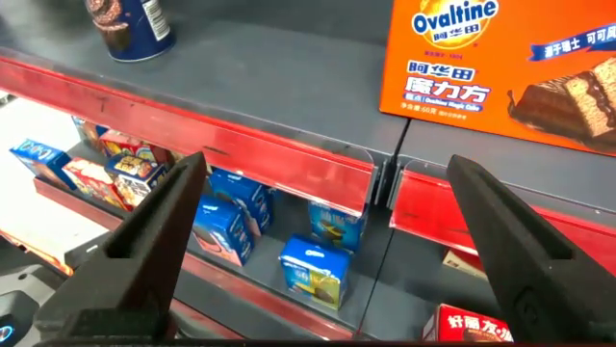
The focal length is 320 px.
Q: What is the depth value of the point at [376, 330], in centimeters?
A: 51.1
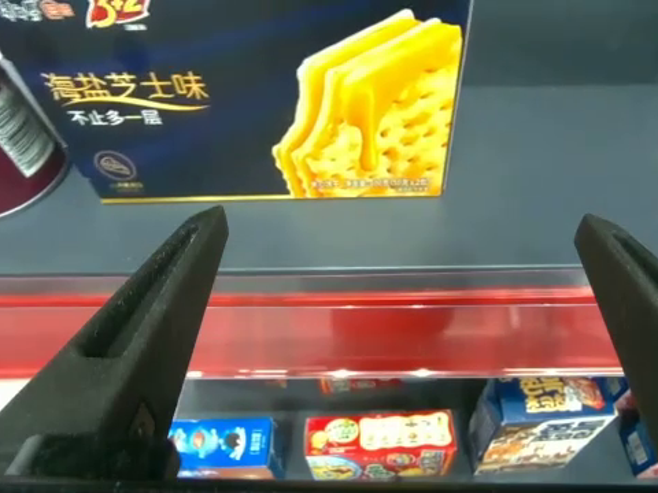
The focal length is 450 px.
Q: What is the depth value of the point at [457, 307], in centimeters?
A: 17.8
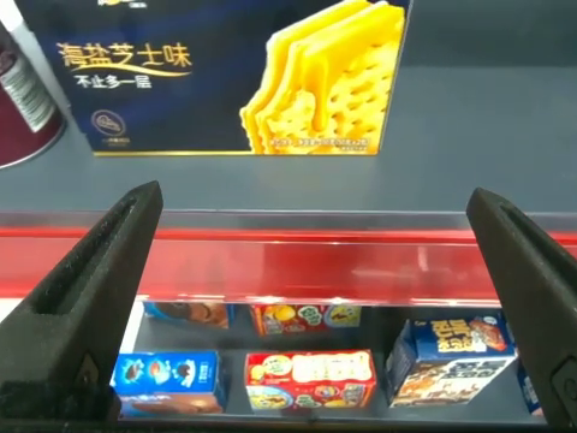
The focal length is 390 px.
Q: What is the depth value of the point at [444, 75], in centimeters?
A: 27.0
